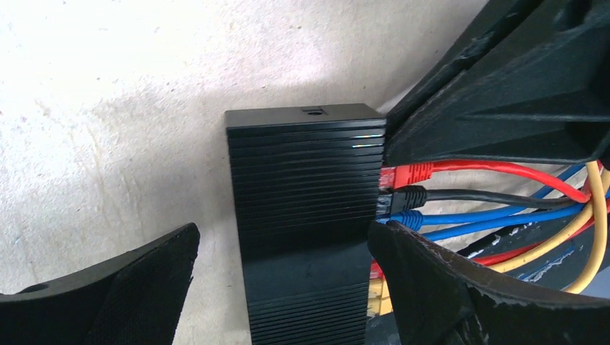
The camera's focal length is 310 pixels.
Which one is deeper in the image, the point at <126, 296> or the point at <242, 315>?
The point at <242, 315> is the more distant one.
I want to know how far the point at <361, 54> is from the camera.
That's 15.2 centimeters.
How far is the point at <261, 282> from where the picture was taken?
That's 14.8 centimeters.
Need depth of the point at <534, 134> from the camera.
Maybe 12.9 centimeters.
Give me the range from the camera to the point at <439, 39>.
16.4 centimeters or so.
